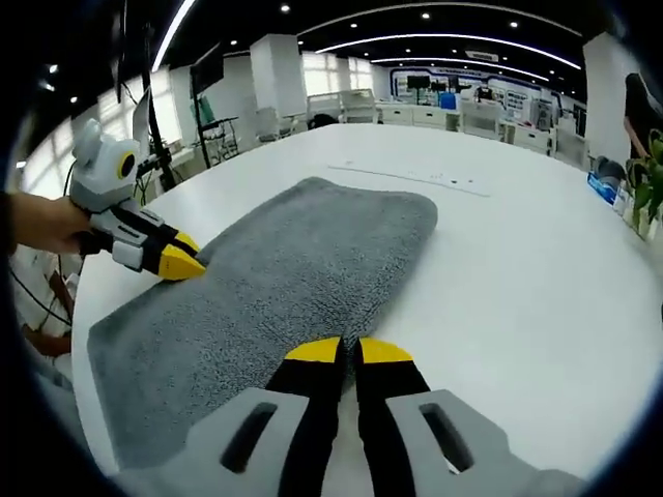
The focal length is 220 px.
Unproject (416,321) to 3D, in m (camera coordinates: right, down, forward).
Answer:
(0.049, 0.053, 0.133)

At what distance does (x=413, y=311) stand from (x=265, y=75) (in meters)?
4.647

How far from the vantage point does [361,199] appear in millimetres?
227

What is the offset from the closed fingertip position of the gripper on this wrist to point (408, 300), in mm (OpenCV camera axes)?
(35, -13, 21)

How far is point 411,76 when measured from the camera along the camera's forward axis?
4.088 metres

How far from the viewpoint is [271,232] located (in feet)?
0.661

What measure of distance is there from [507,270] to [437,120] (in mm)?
2508

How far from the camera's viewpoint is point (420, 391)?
6.1 cm

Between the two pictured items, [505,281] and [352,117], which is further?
[352,117]

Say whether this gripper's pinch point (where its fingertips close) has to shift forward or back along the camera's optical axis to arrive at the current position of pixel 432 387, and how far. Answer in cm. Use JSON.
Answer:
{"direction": "back", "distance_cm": 3.2}

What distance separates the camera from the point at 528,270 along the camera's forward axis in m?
0.149

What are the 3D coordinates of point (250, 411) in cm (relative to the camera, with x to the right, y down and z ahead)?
(-2.8, 5.2, 4.7)

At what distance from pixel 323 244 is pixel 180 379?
0.149 metres

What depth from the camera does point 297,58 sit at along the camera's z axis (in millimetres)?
3279

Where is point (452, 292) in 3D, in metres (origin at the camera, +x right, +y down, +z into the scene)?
(0.082, 0.038, 0.148)

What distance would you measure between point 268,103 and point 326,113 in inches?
71.87

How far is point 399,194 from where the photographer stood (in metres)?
0.225

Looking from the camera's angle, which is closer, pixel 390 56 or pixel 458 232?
pixel 458 232

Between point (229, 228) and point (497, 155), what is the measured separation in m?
0.622

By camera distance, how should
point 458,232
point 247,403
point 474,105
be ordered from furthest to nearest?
1. point 474,105
2. point 458,232
3. point 247,403

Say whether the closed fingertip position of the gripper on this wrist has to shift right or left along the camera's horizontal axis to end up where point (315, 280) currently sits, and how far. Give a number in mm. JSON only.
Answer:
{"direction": "left", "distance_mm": 30}

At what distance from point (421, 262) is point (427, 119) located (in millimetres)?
2545

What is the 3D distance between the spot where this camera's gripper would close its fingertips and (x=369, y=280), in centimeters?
3.4

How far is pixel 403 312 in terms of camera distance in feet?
0.462

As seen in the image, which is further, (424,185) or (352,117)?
(352,117)

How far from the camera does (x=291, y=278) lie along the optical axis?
0.151 m

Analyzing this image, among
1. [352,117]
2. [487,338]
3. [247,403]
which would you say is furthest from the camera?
[352,117]
